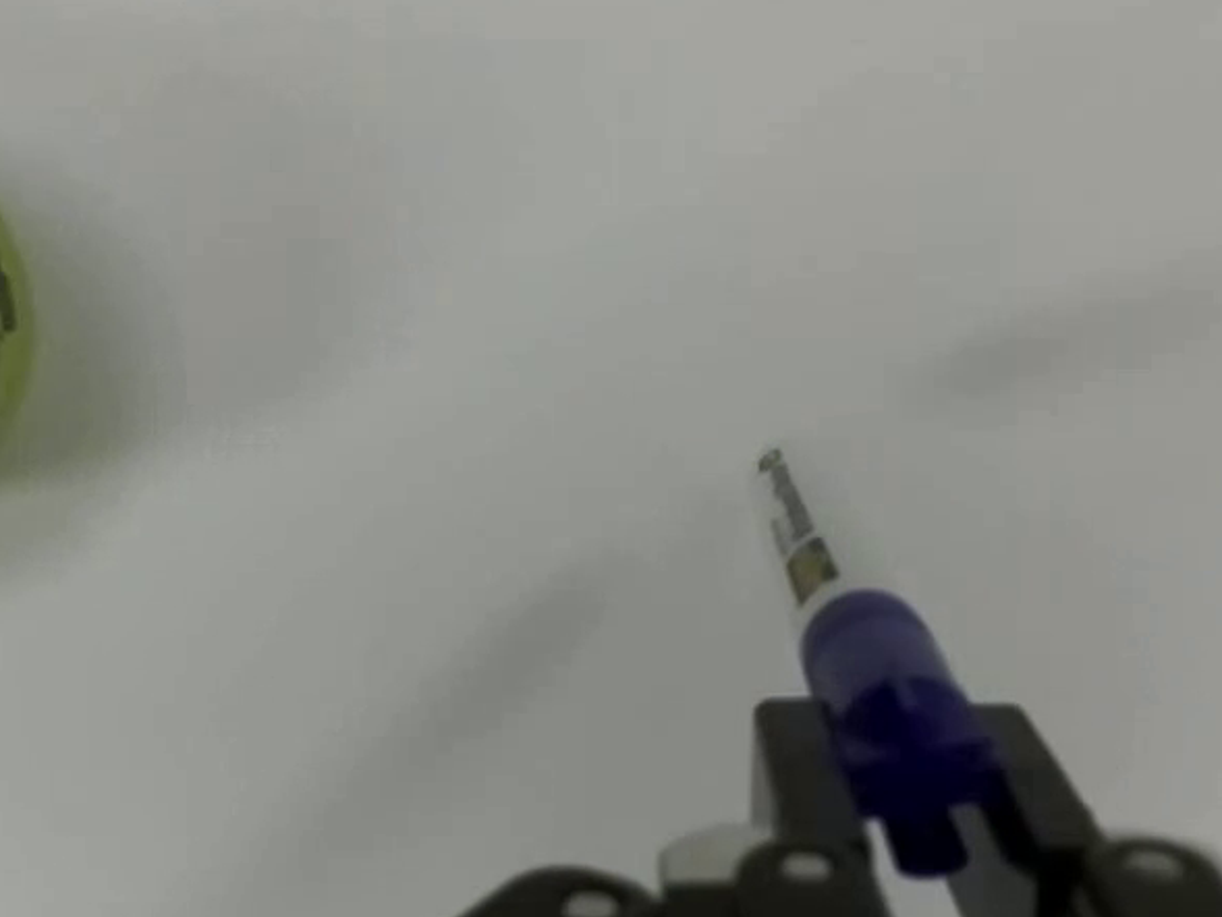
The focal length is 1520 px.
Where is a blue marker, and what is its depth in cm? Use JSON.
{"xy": [909, 737], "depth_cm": 15.6}
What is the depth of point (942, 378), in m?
0.328
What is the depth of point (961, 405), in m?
0.330
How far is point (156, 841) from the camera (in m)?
0.346
